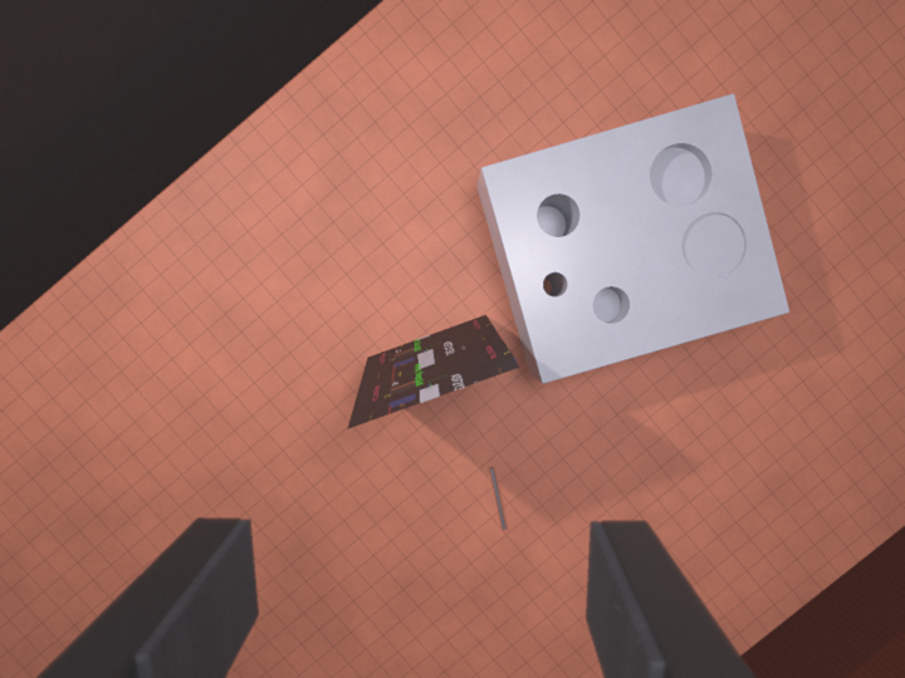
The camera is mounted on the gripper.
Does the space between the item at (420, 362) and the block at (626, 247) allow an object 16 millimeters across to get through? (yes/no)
yes

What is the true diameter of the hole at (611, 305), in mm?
30

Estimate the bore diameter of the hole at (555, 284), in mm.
20

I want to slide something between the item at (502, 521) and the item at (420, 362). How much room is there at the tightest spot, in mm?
103

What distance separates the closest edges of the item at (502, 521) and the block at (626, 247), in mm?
94

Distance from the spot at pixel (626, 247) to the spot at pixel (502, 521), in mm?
272

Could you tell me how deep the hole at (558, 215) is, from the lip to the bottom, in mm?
53

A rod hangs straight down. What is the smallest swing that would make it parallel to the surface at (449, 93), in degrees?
90

